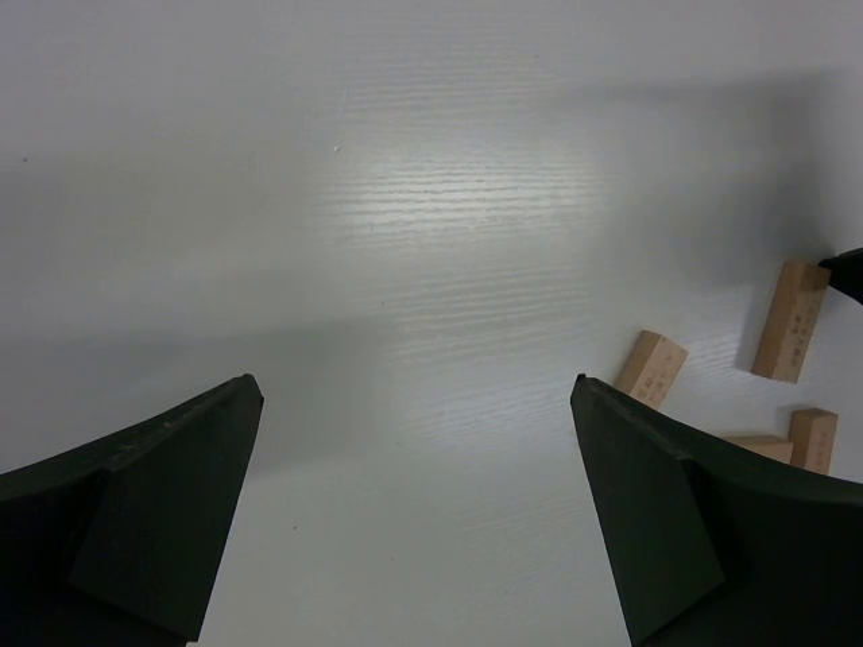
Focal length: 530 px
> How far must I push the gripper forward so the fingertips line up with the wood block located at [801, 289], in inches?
roughly 5.5in
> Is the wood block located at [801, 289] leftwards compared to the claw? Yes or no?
no
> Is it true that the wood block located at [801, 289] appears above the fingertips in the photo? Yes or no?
yes
